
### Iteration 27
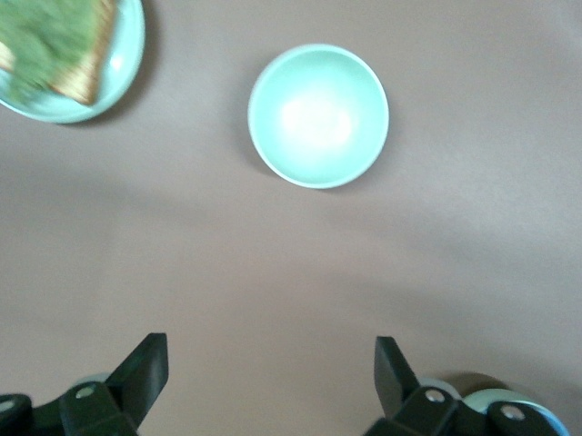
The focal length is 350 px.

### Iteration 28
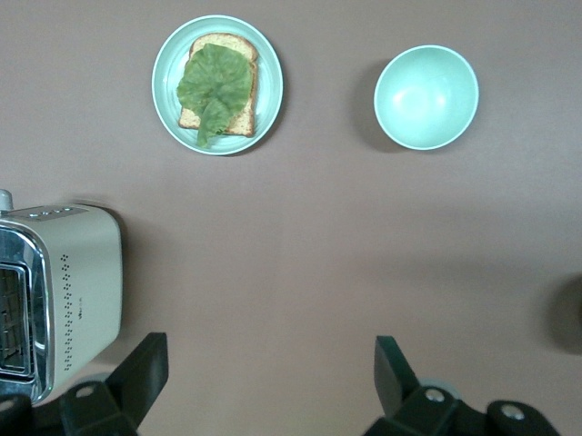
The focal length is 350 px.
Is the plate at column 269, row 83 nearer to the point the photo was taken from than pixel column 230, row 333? Yes.
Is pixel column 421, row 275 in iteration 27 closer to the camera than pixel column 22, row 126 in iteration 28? Yes.
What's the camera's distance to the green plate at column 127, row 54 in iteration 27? About 37.5 cm.
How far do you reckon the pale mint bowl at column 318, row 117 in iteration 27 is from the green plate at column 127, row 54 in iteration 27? About 21.5 cm.
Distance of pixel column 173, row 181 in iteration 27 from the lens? About 41.2 cm.
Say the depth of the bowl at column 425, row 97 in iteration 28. About 50.4 cm.
